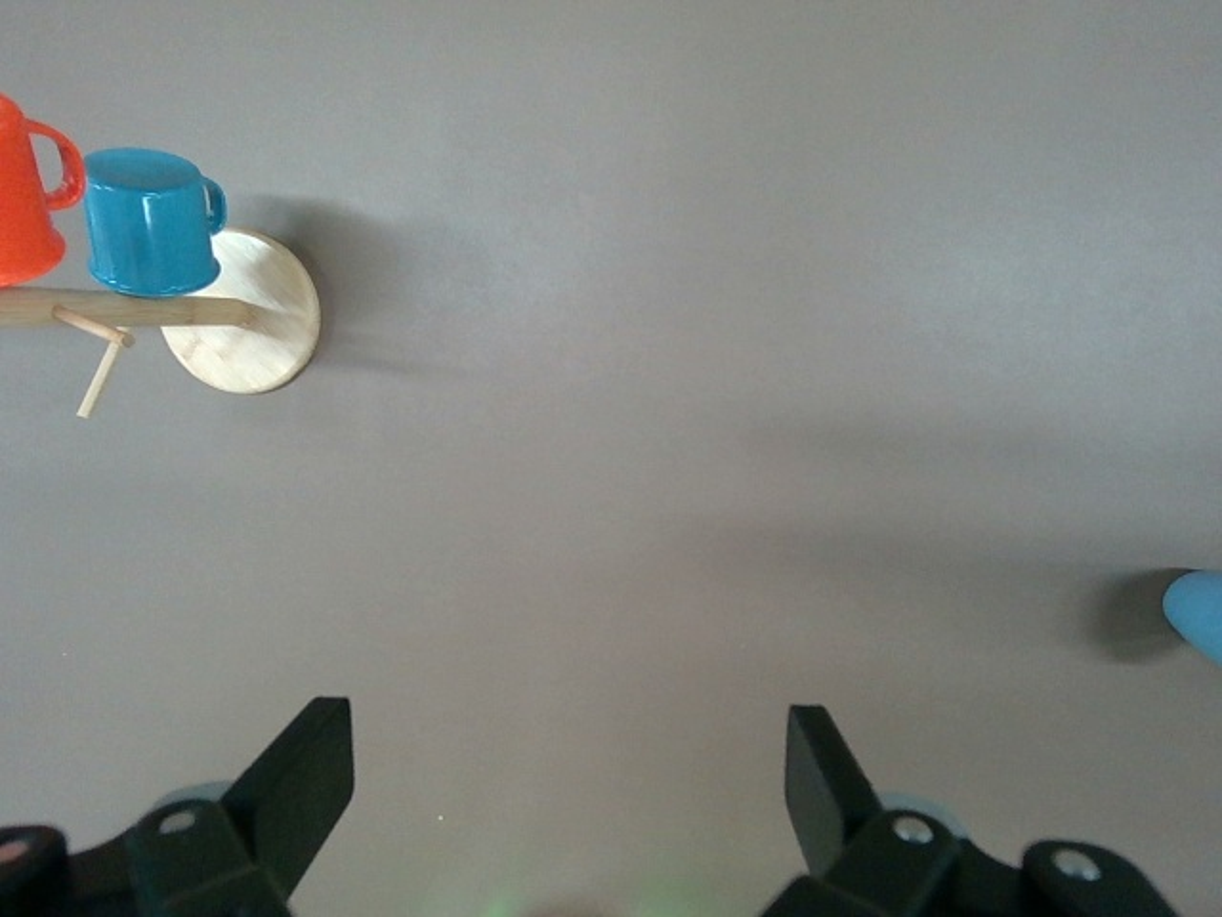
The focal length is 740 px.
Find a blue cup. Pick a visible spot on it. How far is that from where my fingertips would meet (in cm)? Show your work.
Where the fingertips would meet: pixel (570, 746), depth ≈ 16.4 cm
Blue cup: pixel (155, 214), depth ≈ 44.3 cm
Ahead = object depth − fingertip depth = 44.3 − 16.4 = 27.9 cm
Right of the fingertips ≈ -26.9 cm
Down from the fingertips ≈ -21.4 cm
Distance = √(ahead² + right² + down²) = √(27.9² + (-26.9)² + (-21.4)²) = 44.3 cm
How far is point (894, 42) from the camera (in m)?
0.546
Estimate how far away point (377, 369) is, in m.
0.610
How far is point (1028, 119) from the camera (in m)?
0.552
